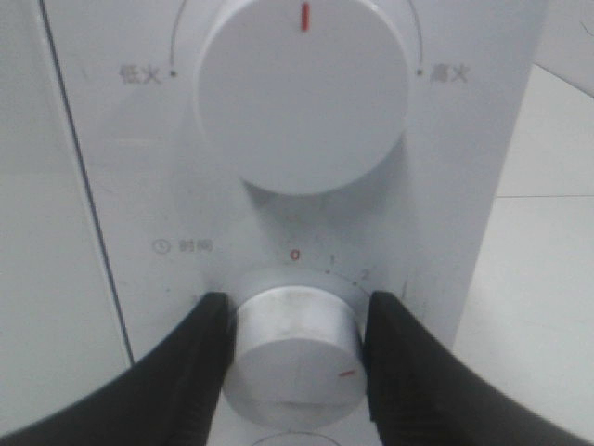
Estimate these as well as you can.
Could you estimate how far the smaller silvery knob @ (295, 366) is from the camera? 11.1 cm.
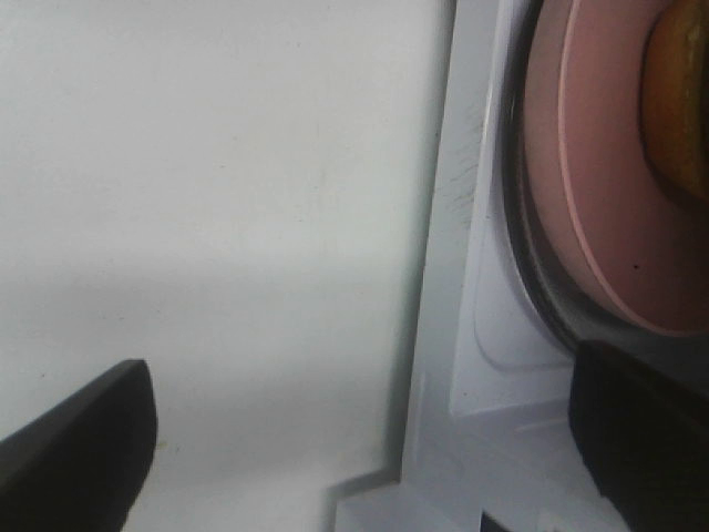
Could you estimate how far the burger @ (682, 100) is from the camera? 24.8 cm.
